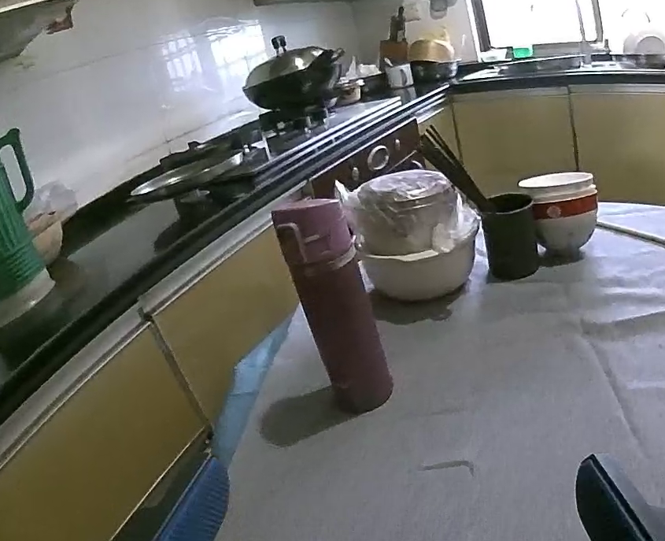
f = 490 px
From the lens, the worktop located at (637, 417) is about 36.1 cm away.
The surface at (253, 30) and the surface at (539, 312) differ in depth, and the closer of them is the surface at (539, 312).
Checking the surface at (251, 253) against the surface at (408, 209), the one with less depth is the surface at (408, 209).
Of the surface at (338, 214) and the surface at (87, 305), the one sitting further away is the surface at (87, 305).
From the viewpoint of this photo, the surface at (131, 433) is 56.4 cm away.
